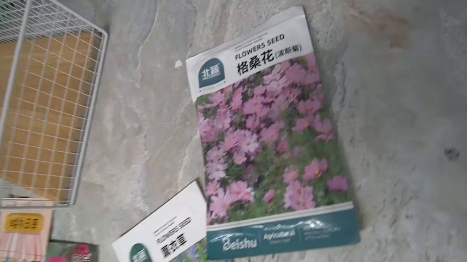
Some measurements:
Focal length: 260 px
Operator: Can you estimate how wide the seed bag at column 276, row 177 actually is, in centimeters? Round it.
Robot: about 10 centimeters
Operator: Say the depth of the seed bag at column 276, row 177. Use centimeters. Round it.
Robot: about 20 centimeters
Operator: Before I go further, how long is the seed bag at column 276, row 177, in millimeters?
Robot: about 165 millimeters
